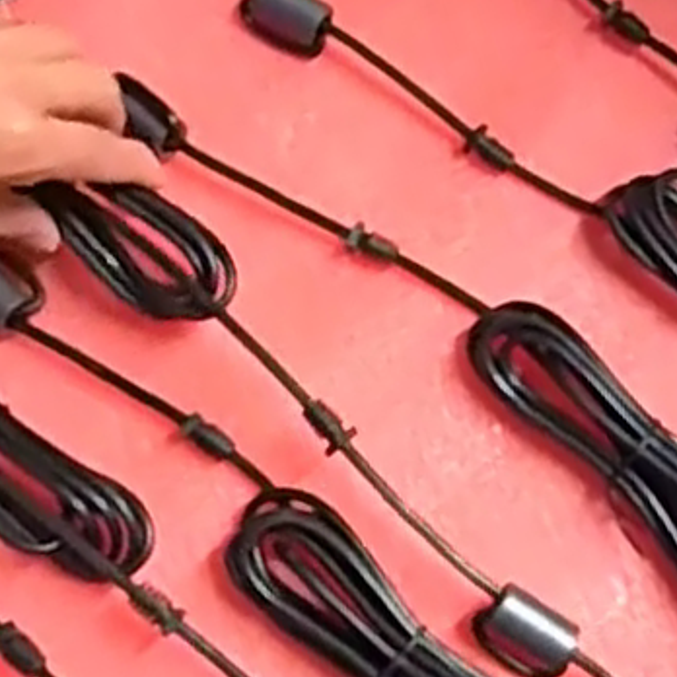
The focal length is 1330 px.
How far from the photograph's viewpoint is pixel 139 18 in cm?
51.4

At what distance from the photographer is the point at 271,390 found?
1.559 ft

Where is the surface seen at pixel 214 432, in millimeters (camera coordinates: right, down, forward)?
(-42, 32, 467)

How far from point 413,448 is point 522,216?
0.094m

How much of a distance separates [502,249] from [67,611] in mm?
194

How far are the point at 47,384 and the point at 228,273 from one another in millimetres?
77

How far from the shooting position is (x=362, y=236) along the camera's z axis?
18.68 inches

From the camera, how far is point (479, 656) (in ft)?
1.463

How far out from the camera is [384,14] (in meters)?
0.506

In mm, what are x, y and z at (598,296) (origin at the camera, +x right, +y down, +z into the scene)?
(93, -15, 473)

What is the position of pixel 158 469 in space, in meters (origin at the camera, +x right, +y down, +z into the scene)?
(-0.062, 0.045, 0.474)

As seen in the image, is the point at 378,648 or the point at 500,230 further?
the point at 500,230

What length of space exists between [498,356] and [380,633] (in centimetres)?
10.1

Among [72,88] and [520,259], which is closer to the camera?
[72,88]

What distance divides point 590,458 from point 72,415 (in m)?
0.181

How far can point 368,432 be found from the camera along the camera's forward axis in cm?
46.7

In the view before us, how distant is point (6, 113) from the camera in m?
0.407

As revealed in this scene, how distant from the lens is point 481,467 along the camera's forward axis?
463 millimetres

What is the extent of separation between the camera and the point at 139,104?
1.594 ft

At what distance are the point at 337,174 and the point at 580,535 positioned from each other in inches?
6.21
